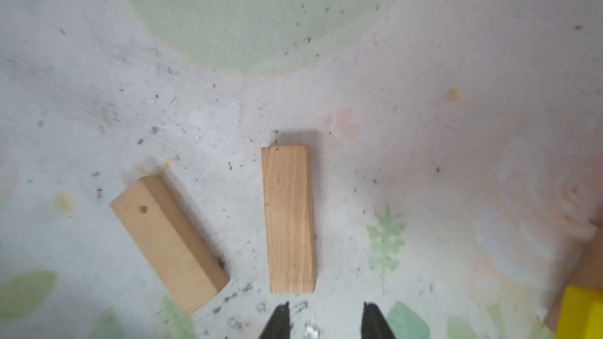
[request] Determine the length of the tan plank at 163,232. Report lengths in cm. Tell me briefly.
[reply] It's about 7.4 cm long.
